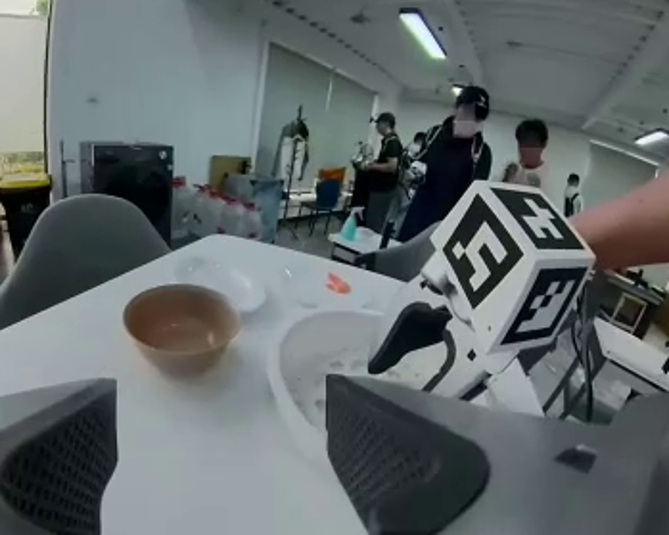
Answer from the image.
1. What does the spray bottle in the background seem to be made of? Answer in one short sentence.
It seems to be made of plastic.
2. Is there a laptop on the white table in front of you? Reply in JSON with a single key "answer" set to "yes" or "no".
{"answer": "no"}
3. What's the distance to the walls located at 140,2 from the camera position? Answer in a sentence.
The z-distance from the camera to the walls located at 140,2 is 185 cm.
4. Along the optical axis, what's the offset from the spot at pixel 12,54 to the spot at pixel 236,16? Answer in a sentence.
The additional distance from the camera to the spot at pixel 236,16, beyond the spot at pixel 12,54, is 168 cm.
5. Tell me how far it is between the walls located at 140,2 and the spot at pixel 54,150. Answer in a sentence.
The walls located at 140,2 and the spot at pixel 54,150 sit about 186 cm from each other.
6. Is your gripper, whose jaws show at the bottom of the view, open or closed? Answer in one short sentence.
My gripper is open.
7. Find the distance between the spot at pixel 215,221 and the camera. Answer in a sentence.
The distance between the lens and the spot at pixel 215,221 is 296 cm.
